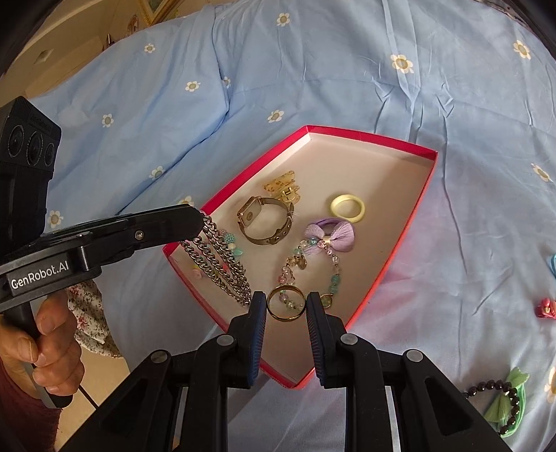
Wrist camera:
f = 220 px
Query: Which is at less depth: the watch seen at (265, 220) or the blue flowered bedspread seen at (315, 67)?
Result: The watch is closest.
Query: please estimate depth for the surface at (127, 289)
Use cm.
Result: Somewhere near 28.5 cm.
Query: What distance is the surface at (342, 240) from the camera at in cm?
Result: Close to 18.8 cm.
Query: Give me the range from the camera to the surface at (301, 198). Use cm.
Result: The depth is 25.8 cm.
Query: Does the surface at (105, 279) sit beyond the 16 cm mark from the camera?
Result: Yes.
Query: In terms of depth, which comes first from the camera: the surface at (295, 357) or the surface at (286, 310)?
Result: Looks like the surface at (295, 357).
Query: Depth estimate for the surface at (454, 300), please. Use cm.
Result: 12.6 cm.
